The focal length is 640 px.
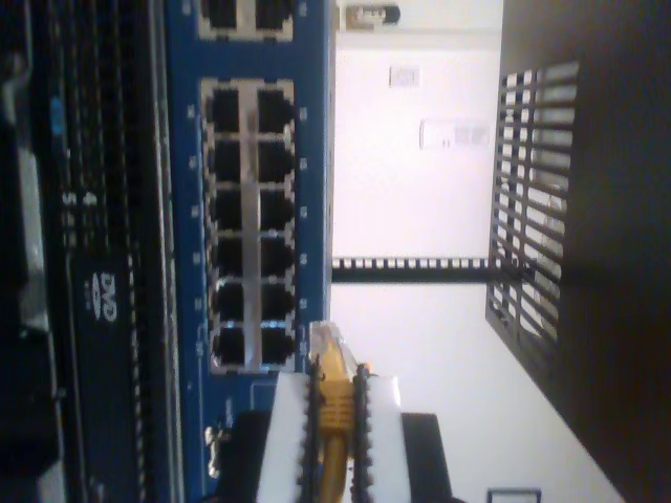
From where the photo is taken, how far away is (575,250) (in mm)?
398

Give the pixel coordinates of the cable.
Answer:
(334,403)

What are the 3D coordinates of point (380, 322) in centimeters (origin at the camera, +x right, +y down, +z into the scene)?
(22.7, 45.1, 393.4)

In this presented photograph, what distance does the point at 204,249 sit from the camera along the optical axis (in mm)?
187

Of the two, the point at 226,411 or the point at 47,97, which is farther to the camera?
the point at 226,411

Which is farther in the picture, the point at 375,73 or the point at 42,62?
the point at 375,73

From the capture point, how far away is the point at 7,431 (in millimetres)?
184

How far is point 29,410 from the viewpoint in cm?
18.3

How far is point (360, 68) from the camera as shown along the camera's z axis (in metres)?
3.349

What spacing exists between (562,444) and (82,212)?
4.615 metres

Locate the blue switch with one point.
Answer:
(178, 158)

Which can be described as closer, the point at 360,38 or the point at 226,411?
the point at 226,411

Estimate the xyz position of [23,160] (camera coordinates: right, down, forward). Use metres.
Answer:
(-0.082, -0.023, 0.166)

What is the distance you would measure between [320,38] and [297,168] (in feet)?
0.118

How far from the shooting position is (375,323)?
3.937 metres

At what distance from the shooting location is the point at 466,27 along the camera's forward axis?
3.835 meters

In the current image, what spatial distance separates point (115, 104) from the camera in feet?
0.549

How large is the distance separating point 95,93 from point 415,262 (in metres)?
0.792

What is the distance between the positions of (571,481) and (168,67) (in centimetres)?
487.1
